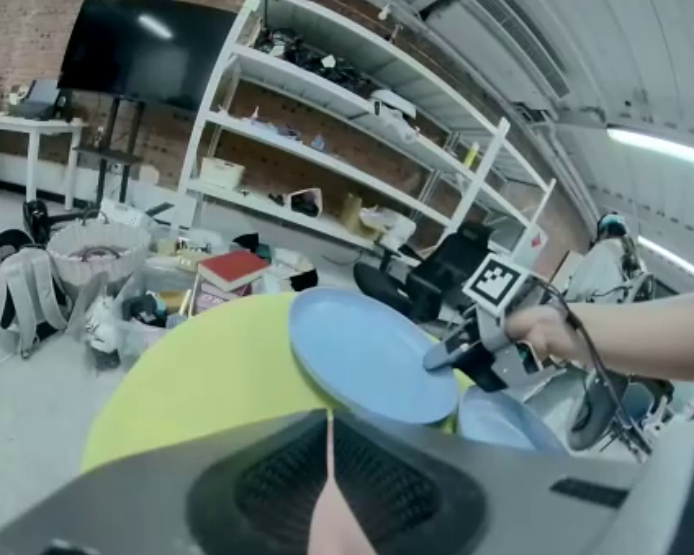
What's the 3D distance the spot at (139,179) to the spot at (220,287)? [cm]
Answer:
173.5 centimeters
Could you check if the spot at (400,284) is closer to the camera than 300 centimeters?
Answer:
Yes
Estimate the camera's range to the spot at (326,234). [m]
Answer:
2.357 meters
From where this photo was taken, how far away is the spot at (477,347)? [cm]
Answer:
30.0 centimeters
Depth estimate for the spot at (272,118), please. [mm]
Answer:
1773 millimeters
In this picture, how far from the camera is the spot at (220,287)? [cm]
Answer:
83.4 centimeters
